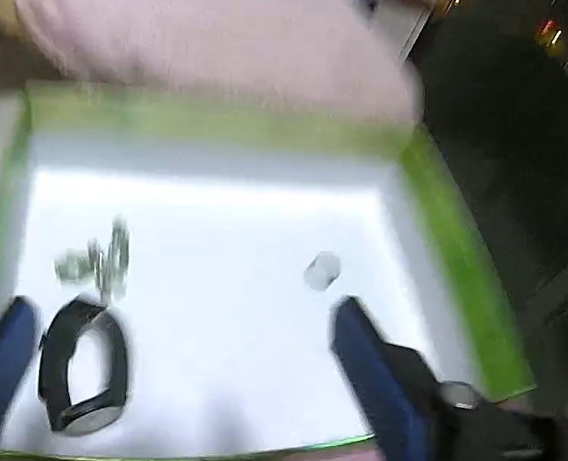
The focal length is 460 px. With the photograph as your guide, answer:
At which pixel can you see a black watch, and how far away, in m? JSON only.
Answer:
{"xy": [81, 370], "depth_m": 0.218}

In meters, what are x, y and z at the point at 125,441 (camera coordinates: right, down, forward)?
(-0.074, 0.110, 0.207)

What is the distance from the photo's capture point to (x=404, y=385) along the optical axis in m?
0.087

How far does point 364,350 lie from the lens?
4.03 inches

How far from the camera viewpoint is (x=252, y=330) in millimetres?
274

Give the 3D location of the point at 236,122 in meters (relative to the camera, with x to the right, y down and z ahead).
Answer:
(-0.030, -0.069, 0.288)

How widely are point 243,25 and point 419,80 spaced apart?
3.176 ft

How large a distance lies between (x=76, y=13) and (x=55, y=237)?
16.4cm

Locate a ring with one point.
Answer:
[321, 269]

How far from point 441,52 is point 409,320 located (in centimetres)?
99.7

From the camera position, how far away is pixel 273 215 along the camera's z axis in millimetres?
335

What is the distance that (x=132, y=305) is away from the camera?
0.834 ft

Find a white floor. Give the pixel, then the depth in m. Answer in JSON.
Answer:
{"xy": [233, 303], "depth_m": 0.280}

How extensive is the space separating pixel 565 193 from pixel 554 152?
85 millimetres

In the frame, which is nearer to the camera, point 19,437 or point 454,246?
point 19,437

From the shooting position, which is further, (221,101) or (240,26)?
(240,26)

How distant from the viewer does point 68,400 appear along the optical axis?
0.204 meters

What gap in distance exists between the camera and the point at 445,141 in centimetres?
109.0

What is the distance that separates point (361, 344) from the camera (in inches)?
4.10

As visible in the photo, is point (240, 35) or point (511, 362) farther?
point (240, 35)
